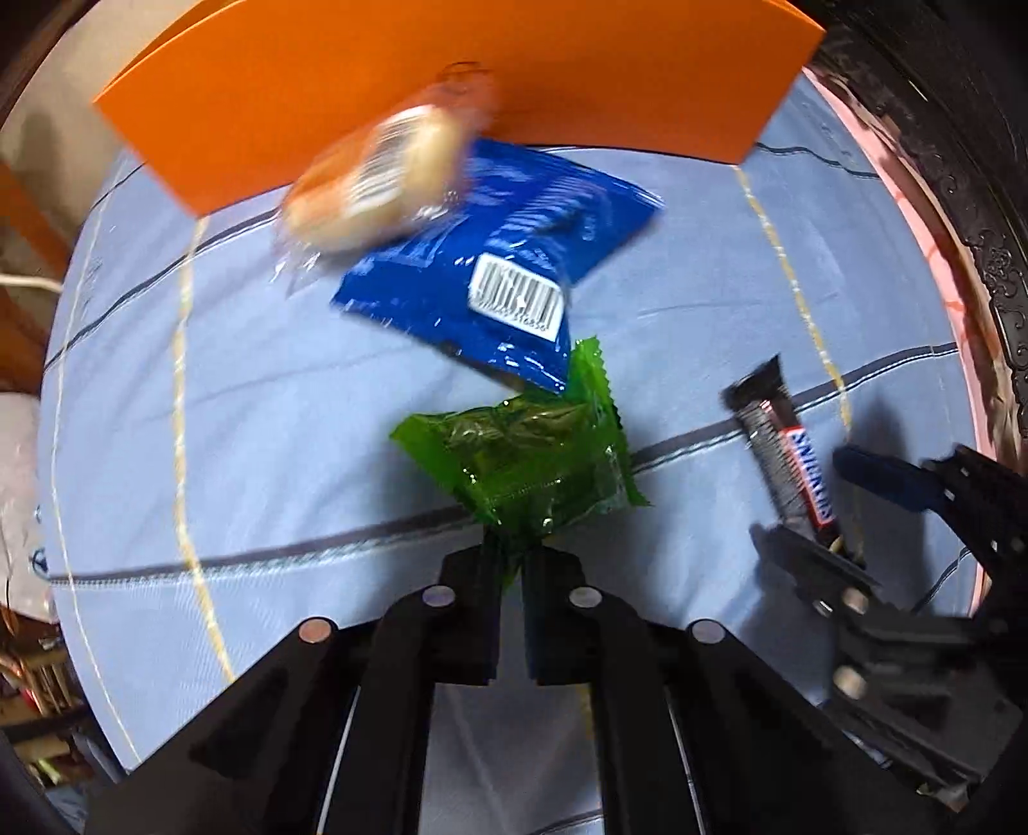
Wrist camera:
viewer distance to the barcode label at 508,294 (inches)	4.6
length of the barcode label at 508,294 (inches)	1.2
